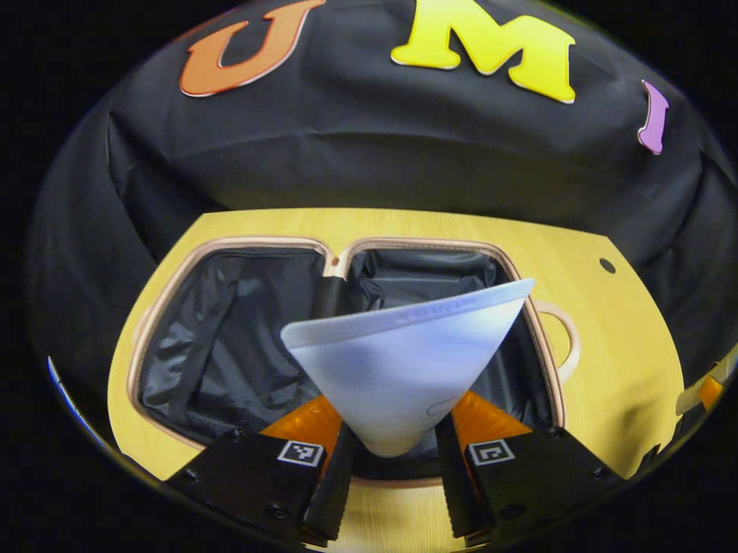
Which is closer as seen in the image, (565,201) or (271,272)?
(271,272)

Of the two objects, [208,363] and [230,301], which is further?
[230,301]

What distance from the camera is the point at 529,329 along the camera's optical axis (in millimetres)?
210

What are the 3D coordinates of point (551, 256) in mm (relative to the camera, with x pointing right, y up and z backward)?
(361, 46, -385)

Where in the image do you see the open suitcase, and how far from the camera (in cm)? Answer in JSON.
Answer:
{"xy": [218, 353], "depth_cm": 20.5}

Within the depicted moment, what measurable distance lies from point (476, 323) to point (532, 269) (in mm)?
401

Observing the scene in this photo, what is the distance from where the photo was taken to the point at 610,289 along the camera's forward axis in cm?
32.7

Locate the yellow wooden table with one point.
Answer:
(626, 353)

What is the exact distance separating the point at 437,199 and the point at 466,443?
44.4 cm

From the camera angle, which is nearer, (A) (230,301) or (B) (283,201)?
(A) (230,301)

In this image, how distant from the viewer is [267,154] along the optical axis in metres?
0.357

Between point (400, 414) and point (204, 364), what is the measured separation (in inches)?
8.67

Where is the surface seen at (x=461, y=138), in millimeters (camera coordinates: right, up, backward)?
(143, 260, -319)

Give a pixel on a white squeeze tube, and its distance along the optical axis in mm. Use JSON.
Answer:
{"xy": [403, 361], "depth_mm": 61}

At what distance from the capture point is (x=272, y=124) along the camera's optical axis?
309mm

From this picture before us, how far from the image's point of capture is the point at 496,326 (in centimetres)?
6.0

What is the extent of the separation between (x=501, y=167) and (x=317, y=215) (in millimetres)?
363

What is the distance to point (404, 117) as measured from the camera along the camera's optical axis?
30.1 centimetres

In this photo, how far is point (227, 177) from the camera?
387 millimetres

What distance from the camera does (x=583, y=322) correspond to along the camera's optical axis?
0.927 feet
